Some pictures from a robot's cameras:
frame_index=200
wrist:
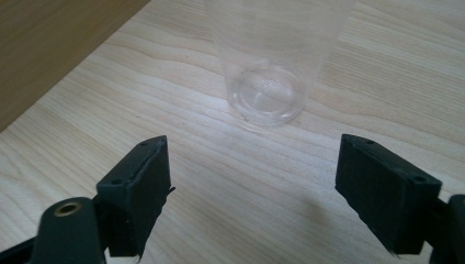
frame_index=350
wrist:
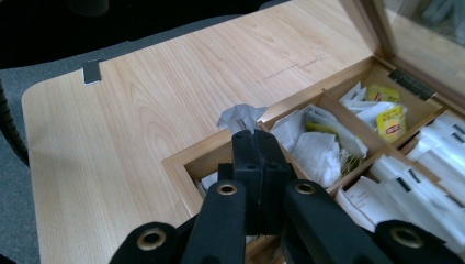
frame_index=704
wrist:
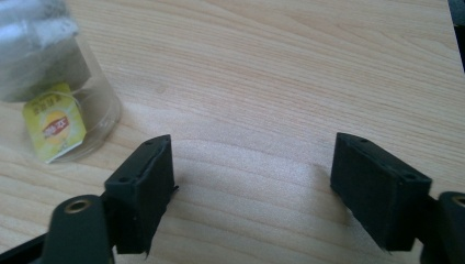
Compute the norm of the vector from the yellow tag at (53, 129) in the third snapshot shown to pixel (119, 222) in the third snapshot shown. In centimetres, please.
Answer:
6.7 cm
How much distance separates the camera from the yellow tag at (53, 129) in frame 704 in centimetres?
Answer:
10.4 cm
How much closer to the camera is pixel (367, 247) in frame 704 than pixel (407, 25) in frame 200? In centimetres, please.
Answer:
8.3 cm
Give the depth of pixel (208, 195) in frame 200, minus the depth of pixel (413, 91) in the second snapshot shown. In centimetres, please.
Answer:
-9.1 cm
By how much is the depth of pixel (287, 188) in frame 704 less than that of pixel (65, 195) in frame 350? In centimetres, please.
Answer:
12.7 cm
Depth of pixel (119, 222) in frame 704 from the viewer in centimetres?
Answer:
6.4 cm
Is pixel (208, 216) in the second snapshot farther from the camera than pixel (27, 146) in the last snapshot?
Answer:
No
